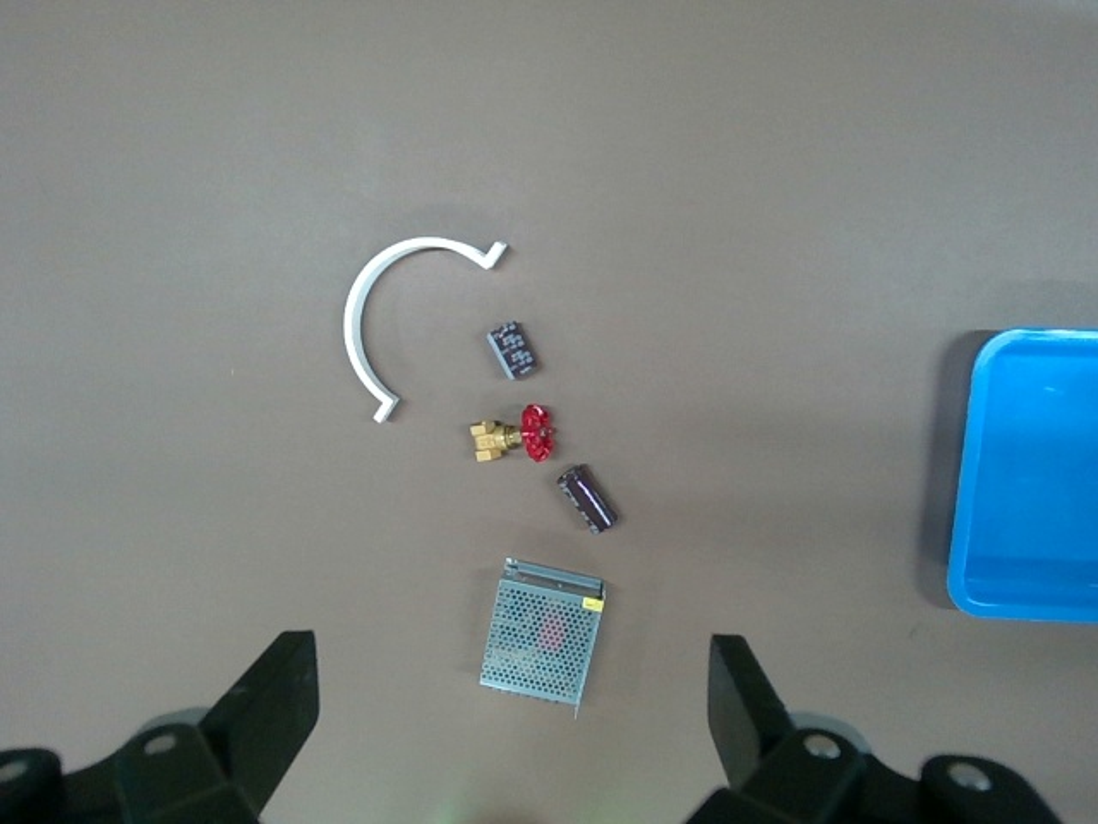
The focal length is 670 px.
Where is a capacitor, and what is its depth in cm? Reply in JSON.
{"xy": [589, 500], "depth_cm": 61.2}
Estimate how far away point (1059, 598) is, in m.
0.610
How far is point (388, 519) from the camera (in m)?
0.653
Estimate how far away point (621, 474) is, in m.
0.634
